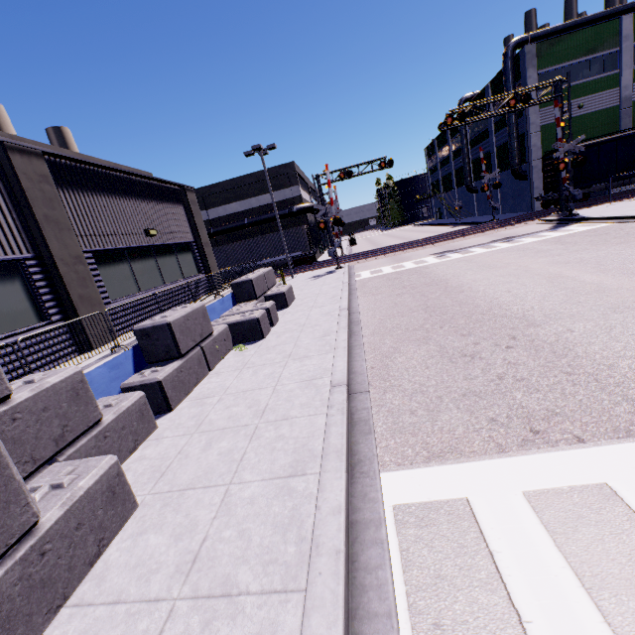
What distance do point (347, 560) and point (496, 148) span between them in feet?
155

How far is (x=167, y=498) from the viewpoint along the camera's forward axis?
4285mm

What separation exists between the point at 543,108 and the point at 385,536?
135 ft

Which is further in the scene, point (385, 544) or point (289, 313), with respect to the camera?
point (289, 313)

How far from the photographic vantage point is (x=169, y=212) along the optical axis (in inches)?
525

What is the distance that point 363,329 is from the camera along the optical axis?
10.0 m

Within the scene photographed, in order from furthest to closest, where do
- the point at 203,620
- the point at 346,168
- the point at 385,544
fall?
1. the point at 346,168
2. the point at 385,544
3. the point at 203,620

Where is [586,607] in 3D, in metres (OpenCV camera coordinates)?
(2.05, 2.21, 2.42)

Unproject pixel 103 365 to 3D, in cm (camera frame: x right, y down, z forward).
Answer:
(-442, 100, 657)

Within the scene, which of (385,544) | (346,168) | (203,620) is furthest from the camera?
(346,168)

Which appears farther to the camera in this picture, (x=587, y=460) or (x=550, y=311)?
(x=550, y=311)

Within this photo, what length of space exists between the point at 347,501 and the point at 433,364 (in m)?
3.86

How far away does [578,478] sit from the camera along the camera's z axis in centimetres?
345

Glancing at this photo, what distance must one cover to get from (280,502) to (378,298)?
424 inches

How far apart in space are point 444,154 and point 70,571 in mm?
67584

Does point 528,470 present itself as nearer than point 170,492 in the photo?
Yes

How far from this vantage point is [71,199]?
28.5 ft

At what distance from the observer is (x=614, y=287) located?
27.9 ft

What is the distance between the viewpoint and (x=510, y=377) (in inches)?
221

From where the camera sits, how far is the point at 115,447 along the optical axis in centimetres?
527

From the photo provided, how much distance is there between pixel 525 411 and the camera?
15.4 feet

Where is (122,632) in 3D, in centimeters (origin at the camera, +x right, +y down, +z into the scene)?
(-171, 276, 278)

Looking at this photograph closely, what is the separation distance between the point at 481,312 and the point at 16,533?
32.5ft
